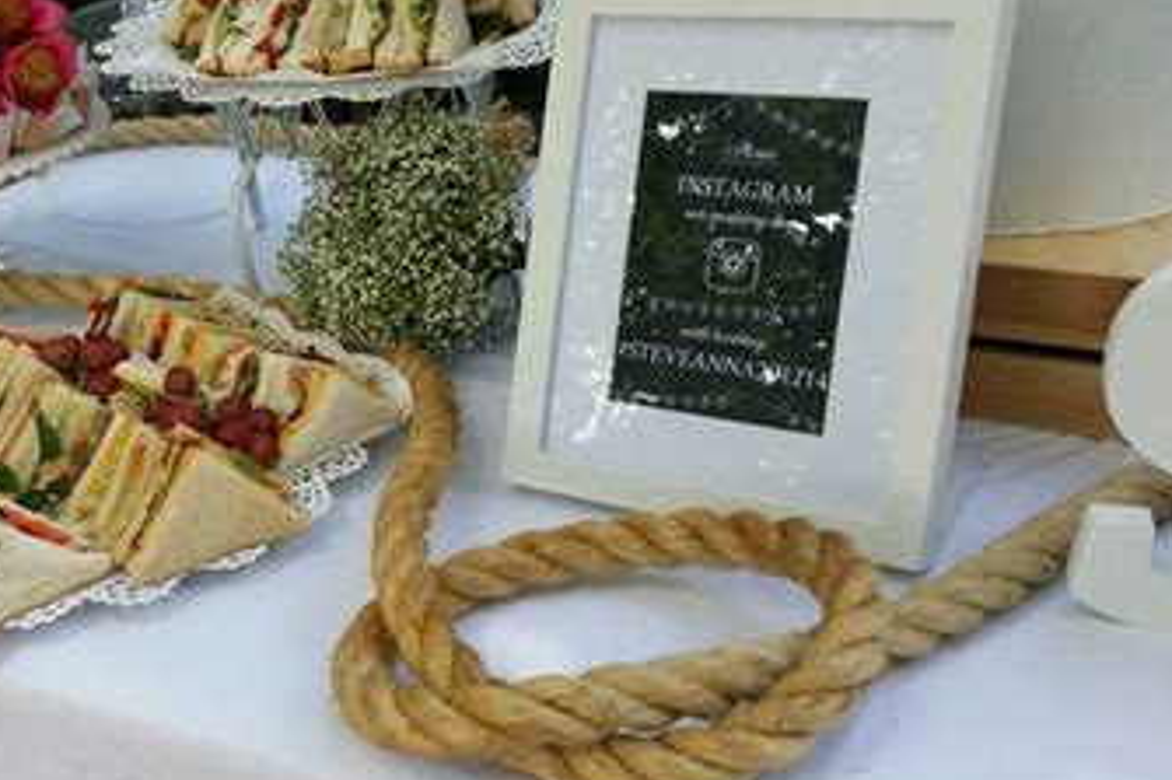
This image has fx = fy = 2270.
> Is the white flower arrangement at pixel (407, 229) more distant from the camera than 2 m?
nope
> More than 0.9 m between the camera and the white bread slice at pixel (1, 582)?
yep
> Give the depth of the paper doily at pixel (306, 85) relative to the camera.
1.4 m
